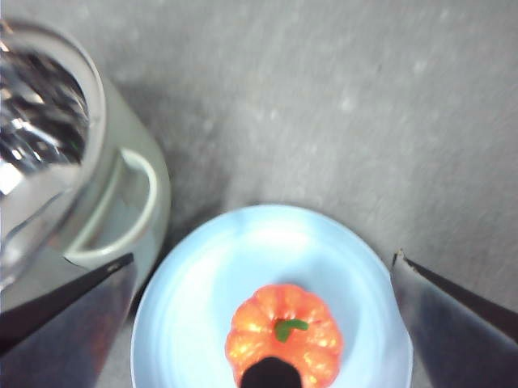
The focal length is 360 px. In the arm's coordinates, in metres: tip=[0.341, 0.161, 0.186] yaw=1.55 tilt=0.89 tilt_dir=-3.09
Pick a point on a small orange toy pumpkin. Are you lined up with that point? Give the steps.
Small orange toy pumpkin: pixel (285, 322)
Going straight down, the gripper lands at: (277, 320)
Gap right in the image ≈ 0.005 m
Gap up in the image ≈ -0.003 m
Image right, in the arm's axes = (cos(yaw), sin(yaw)) = (cos(1.55), sin(1.55)) = (0.021, 1.000)
Image up, in the arm's axes = (-sin(yaw), cos(yaw)) = (-1.000, 0.021)
Move = gap right × image right + gap up × image up = 0.005 × (0.021, 1.000) + (-0.003) × (-1.000, 0.021) = (0.003, 0.005) m
Target = tip + move = (0.341, 0.161) + (0.003, 0.005) = (0.344, 0.166) m
Distance to move = √(0.003² + 0.005²) = 0.006 m
Lined up (within 0.02 m)? 0.006 < 0.02, so yes
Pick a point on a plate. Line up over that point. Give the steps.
Plate: pixel (248, 248)
Going straight down, the gripper lands at: (277, 320)
Gap right in the image ≈ -0.025 m
Gap up in the image ≈ 0.067 m
Image right, in the arm's axes = (cos(yaw), sin(yaw)) = (cos(1.55), sin(1.55)) = (0.021, 1.000)
Image up, in the arm's axes = (-sin(yaw), cos(yaw)) = (-1.000, 0.021)
Move = gap right × image right + gap up × image up = -0.025 × (0.021, 1.000) + 0.067 × (-1.000, 0.021) = (-0.068, -0.024) m
Target = tip + move = (0.341, 0.161) + (-0.068, -0.024) = (0.273, 0.137) m
Distance to move = √((-0.068)² + (-0.024)²) = 0.072 m
Already lined up (within 0.02 m)? 0.072 ≥ 0.02, so no
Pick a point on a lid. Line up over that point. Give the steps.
Lid: pixel (51, 88)
Going straight down, the gripper lands at: (277, 320)
Gap right in the image ≈ -0.172 m
Gap up in the image ≈ 0.166 m
Image right, in the arm's axes = (cos(yaw), sin(yaw)) = (cos(1.55), sin(1.55)) = (0.021, 1.000)
Image up, in the arm's axes = (-sin(yaw), cos(yaw)) = (-1.000, 0.021)
Move = gap right × image right + gap up × image up = -0.172 × (0.021, 1.000) + 0.166 × (-1.000, 0.021) = (-0.170, -0.169) m
Target = tip + move = (0.341, 0.161) + (-0.170, -0.169) = (0.171, -0.008) m
Distance to move = √((-0.170)² + (-0.169)²) = 0.240 m
Already lined up (within 0.02 m)? 0.240 ≥ 0.02, so no
